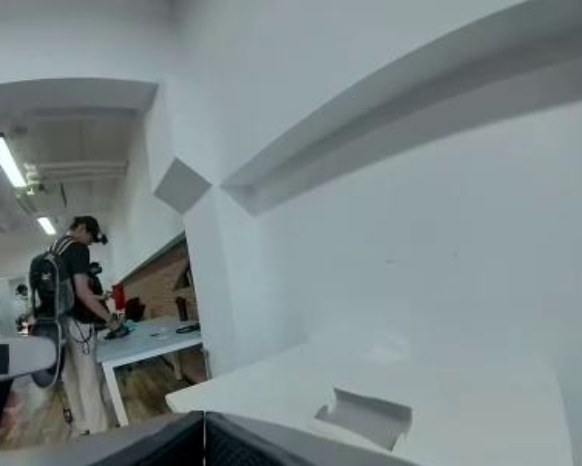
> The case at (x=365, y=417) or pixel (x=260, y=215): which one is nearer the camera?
The case at (x=365, y=417).
